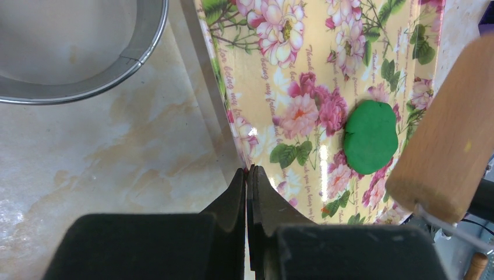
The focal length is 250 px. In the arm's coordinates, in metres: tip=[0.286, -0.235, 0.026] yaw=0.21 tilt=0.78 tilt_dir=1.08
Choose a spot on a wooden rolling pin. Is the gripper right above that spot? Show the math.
Wooden rolling pin: at (438, 171)
Where the gripper would land: (240, 165)
Offset right in the image ≈ 0.045 m
Offset up in the image ≈ 0.019 m, after correcting for the viewing angle (in raw pixels, the point is below the landing spot)
Image right, in the arm's axes = (cos(yaw), sin(yaw)) = (cos(0.21), sin(0.21)) = (0.978, 0.208)
Image up, in the arm's axes = (-sin(yaw), cos(yaw)) = (-0.208, 0.978)
Move = offset right × image right + offset up × image up = 0.045 × (0.978, 0.208) + 0.019 × (-0.208, 0.978) = (0.040, 0.028) m
New position = tip + move = (0.286, -0.235) + (0.040, 0.028) = (0.326, -0.207) m
Distance to move = √(0.040² + 0.028²) = 0.049 m
Lined up (within 0.02 m)? 0.049 ≥ 0.02, so no
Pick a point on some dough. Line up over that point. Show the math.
Dough: at (371, 137)
Where the gripper would land: (240, 165)
Offset right in the image ≈ 0.118 m
Offset up in the image ≈ 0.002 m
Image right, in the arm's axes = (cos(yaw), sin(yaw)) = (cos(0.21), sin(0.21)) = (0.978, 0.208)
Image up, in the arm's axes = (-sin(yaw), cos(yaw)) = (-0.208, 0.978)
Move = offset right × image right + offset up × image up = 0.118 × (0.978, 0.208) + 0.002 × (-0.208, 0.978) = (0.115, 0.026) m
New position = tip + move = (0.286, -0.235) + (0.115, 0.026) = (0.401, -0.209) m
Distance to move = √(0.115² + 0.026²) = 0.118 m
Already lined up (within 0.02 m)? 0.118 ≥ 0.02, so no
